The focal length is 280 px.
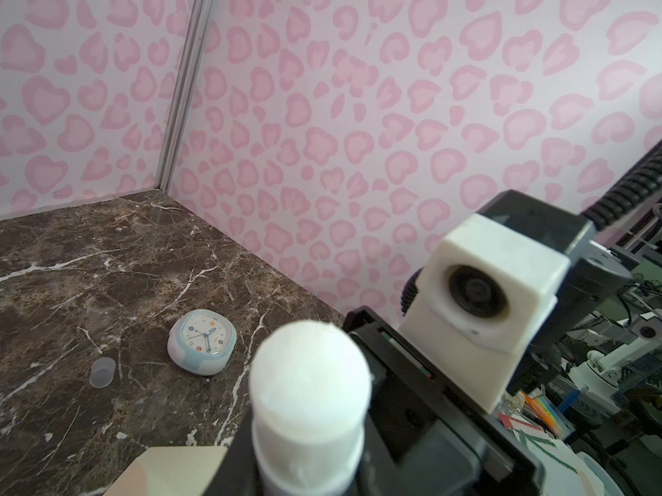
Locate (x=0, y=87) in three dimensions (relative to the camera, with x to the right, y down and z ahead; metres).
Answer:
(-0.503, -0.229, 0.372)

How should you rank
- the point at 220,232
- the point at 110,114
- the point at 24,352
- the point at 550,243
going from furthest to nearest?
the point at 220,232
the point at 110,114
the point at 24,352
the point at 550,243

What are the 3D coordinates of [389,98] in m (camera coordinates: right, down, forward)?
(0.126, -0.309, 0.631)

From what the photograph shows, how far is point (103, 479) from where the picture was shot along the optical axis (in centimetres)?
27.0

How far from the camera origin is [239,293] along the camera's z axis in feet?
1.942

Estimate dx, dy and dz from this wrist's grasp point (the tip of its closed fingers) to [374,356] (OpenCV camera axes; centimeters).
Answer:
(3.0, -0.1, 4.5)

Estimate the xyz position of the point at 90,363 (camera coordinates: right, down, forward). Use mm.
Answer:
(-321, 144, 341)

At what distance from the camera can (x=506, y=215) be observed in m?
0.106

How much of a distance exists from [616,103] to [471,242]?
0.704 meters

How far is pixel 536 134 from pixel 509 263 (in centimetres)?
65.3

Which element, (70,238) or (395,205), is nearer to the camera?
(70,238)

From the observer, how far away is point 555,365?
0.919 ft

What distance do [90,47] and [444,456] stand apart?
2.369 feet

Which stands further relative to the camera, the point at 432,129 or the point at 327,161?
the point at 327,161

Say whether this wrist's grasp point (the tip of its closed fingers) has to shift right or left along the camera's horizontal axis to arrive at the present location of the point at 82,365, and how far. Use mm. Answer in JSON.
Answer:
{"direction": "left", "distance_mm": 316}

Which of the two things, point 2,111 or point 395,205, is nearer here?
point 2,111

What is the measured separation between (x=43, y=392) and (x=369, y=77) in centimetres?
73.8

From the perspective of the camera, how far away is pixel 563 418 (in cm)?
91.9

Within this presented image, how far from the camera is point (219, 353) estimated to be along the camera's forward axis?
41.4cm

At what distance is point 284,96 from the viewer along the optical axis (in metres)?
0.666

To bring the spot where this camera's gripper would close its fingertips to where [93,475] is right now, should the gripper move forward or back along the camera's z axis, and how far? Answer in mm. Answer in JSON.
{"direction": "forward", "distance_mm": 174}

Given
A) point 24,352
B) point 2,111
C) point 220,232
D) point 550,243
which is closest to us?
point 550,243

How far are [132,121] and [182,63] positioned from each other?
0.185m

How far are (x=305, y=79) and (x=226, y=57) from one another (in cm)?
21.1

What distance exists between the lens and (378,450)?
6.9 centimetres

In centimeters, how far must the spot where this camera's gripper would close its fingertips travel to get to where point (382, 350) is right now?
5.9

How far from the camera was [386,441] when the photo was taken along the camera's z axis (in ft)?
0.232
